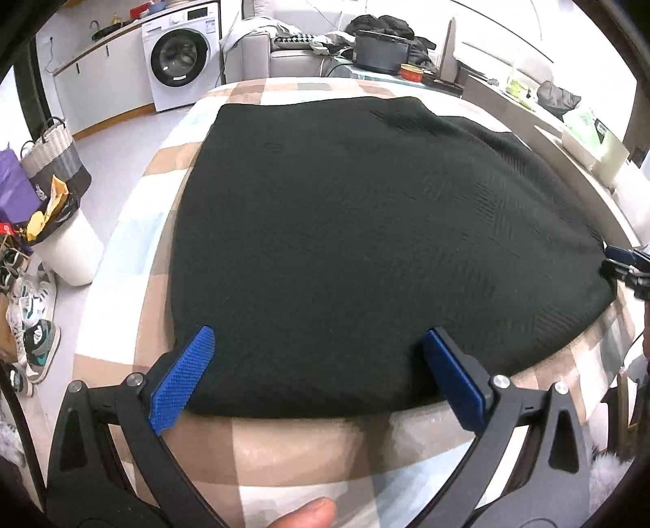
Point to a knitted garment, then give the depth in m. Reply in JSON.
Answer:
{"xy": [366, 252], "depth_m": 0.167}

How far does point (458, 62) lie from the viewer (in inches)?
84.94

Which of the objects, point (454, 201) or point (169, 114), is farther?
point (169, 114)

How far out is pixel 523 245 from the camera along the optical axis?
0.578 ft

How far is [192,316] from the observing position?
133mm

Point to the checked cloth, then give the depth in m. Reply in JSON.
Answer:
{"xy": [284, 451], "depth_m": 0.100}

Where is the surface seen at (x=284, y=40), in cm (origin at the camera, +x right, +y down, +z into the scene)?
(-27.5, -189.8, 160.4)

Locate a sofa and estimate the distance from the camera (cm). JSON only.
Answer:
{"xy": [260, 53], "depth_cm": 150.8}

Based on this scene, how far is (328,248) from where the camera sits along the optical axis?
0.554ft

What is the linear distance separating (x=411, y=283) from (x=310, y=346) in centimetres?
7.5

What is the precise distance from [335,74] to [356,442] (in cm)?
178.9

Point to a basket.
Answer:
[55,159]

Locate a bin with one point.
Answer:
(69, 248)

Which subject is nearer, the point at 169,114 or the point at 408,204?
the point at 408,204

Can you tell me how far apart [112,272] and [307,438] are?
0.648ft

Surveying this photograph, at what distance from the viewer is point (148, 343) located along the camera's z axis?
0.444ft

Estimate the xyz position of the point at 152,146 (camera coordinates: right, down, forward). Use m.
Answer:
(-1.207, -0.806, 1.454)

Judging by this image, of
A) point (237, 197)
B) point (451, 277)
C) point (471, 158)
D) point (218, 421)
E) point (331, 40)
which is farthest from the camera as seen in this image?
point (331, 40)

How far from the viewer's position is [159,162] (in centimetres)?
26.3

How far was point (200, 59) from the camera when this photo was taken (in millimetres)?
1575

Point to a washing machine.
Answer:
[179,57]

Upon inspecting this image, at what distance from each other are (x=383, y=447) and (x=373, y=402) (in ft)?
0.096

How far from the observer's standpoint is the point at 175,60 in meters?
1.551
